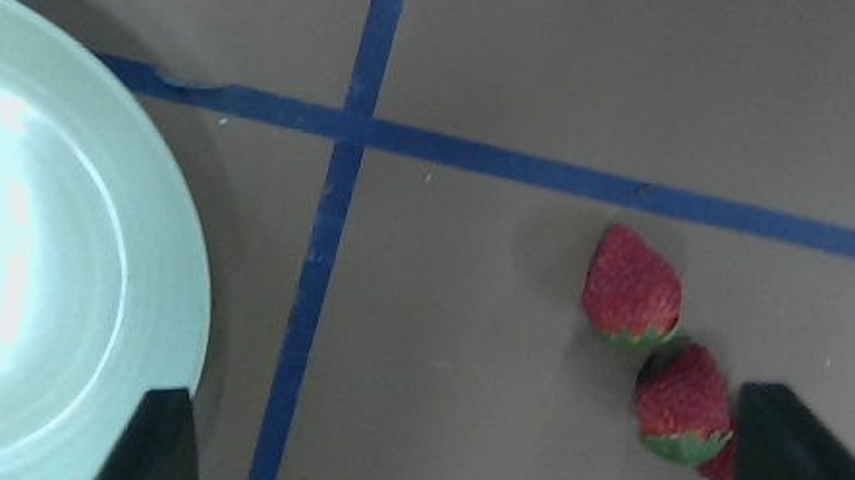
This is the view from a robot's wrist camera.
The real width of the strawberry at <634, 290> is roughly 1.2in.
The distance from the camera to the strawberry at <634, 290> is 11.2in.
